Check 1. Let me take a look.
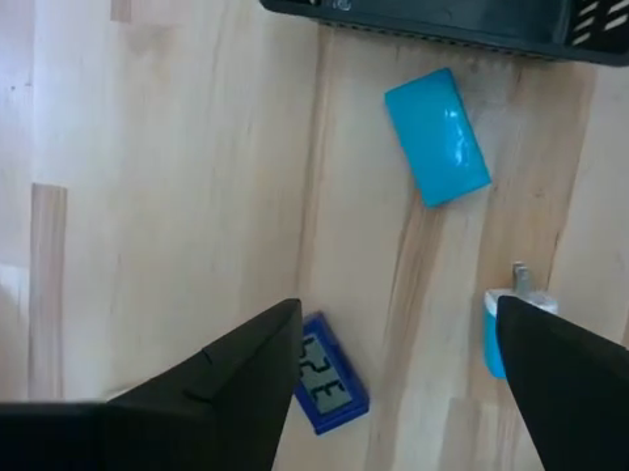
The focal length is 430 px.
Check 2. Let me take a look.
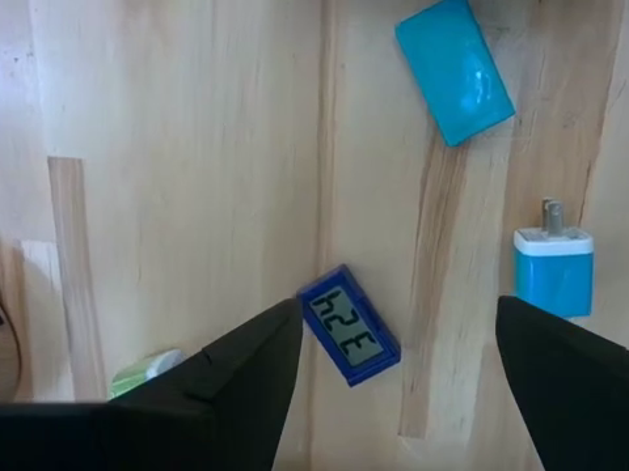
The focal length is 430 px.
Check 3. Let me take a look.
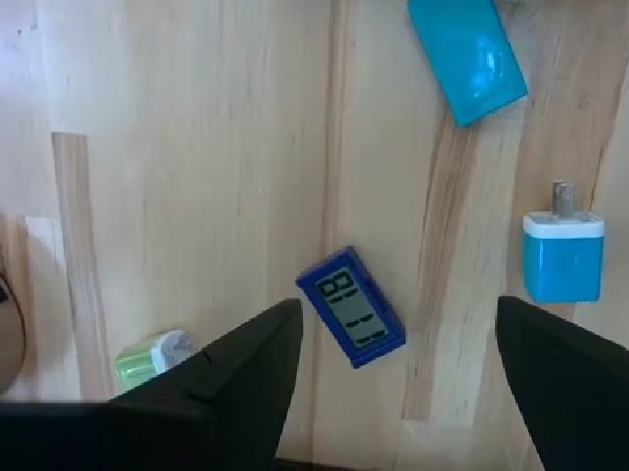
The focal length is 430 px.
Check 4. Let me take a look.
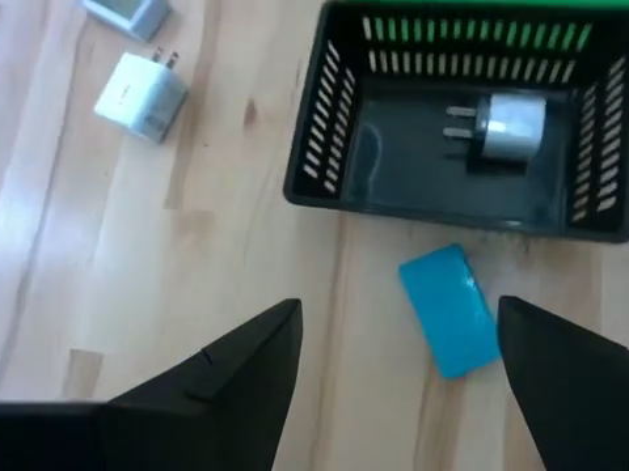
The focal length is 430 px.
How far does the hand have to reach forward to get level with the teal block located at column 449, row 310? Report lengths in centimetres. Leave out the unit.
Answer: 9.4
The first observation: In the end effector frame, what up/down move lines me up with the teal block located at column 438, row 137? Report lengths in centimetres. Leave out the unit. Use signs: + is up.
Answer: 3.1
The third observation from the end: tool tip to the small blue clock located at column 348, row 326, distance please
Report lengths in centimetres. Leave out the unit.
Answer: 13.0
